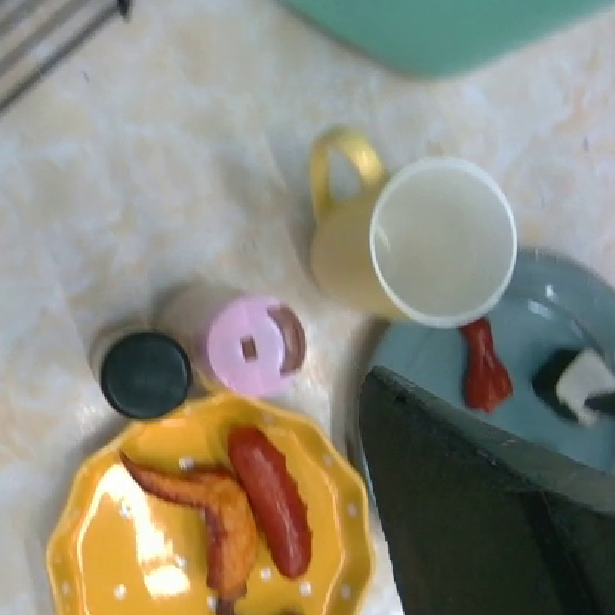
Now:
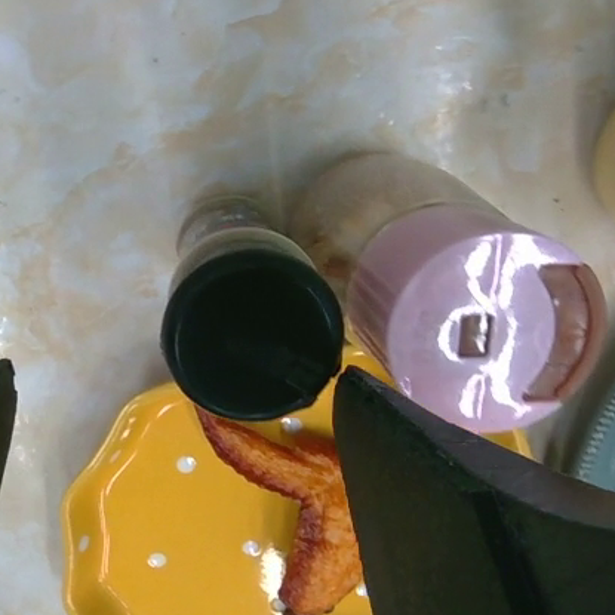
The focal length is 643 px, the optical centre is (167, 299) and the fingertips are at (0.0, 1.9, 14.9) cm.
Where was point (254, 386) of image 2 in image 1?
[154, 399]
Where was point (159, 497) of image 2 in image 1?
[112, 539]
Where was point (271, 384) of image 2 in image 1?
[162, 396]
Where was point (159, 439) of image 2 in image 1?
[103, 494]
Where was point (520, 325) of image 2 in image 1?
[266, 339]
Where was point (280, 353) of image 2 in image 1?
[162, 379]
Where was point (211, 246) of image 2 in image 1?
[112, 345]
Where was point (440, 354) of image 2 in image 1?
[236, 361]
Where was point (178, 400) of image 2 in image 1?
[109, 462]
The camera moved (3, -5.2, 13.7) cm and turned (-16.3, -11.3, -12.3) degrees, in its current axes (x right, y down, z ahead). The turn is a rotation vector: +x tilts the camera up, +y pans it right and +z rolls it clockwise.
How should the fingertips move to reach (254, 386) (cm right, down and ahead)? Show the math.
In image 1: (154, 399)
Lens distortion: small
With the camera's turn undone = (154, 399) rotated by (16.3, 11.3, 12.3) degrees = (280, 224)
Parallax in y = 224 - 386 = -162 px
Pixels from centre = 224 - 299 = -75 px
Depth = (focal length × move down - pixels from centre × move ahead) / parallax = (643 × (-5.2) - (-75) × 13.7) / (-162) = (-3343.6 - (-1027.5)) / (-162) = -2316.1 / (-162) = 14.3 cm
Right of the camera = (x - centre x) × depth / focal length = (254 - 167) × 14.3 / 643 = 1.9 cm
Down from the camera = (y - centre y) × depth / focal length = (386 - 299) × 14.3 / 643 = 1.9 cm
Offset = (right, down, depth) - fingertips = (1.9, 1.9, 14.3) - (0.0, 1.9, 14.9) = (1.9, 0.0, -0.6) cm
Is that point where the fingertips would close? yes
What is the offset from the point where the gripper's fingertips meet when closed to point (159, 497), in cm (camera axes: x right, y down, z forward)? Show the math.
In image 1: (112, 539)
Lens distortion: small
With the camera's turn undone = (112, 539) rotated by (16.3, 11.3, 12.3) degrees = (211, 344)
Parallax in y = 344 - 497 = -153 px
Pixels from centre = 344 - 299 = 45 px
Depth = (focal length × move down - pixels from centre × move ahead) / parallax = (643 × (-5.2) - 45 × 13.7) / (-153) = (-3343.6 - 616.5) / (-153) = -3960.1 / (-153) = 25.9 cm
Right of the camera = (x - centre x) × depth / focal length = (159 - 167) × 25.9 / 643 = -0.3 cm
Down from the camera = (y - centre y) × depth / focal length = (497 - 299) × 25.9 / 643 = 8.0 cm
Offset = (right, down, depth) - fingertips = (-0.3, 8.0, 25.9) - (0.0, 1.9, 14.9) = (-0.3, 6.1, 11.0) cm
Is that point where the fingertips would close? no
